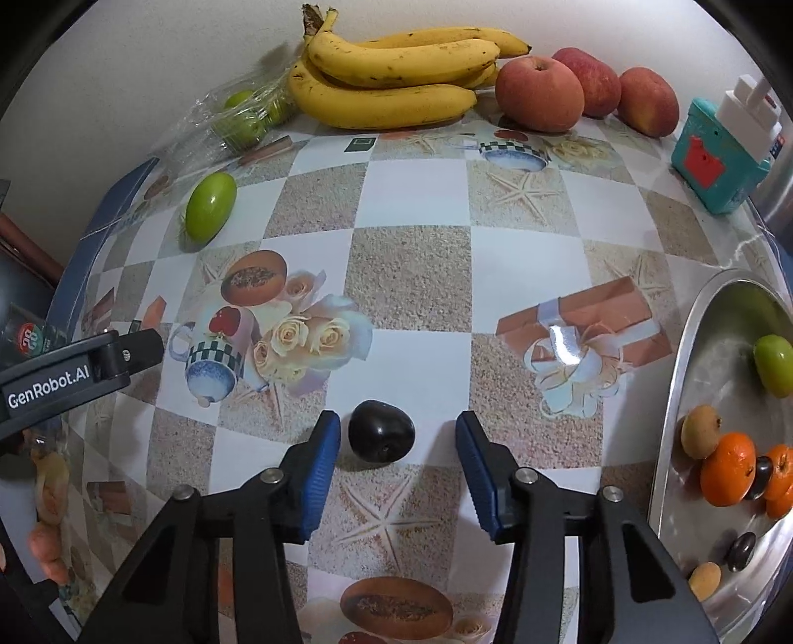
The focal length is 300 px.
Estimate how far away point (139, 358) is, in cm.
10.7
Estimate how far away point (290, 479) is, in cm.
7.7
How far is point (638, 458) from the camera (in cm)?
10.4
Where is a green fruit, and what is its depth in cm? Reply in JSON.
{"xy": [210, 204], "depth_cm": 17.5}
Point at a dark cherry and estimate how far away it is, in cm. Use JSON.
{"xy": [381, 432], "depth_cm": 11.2}
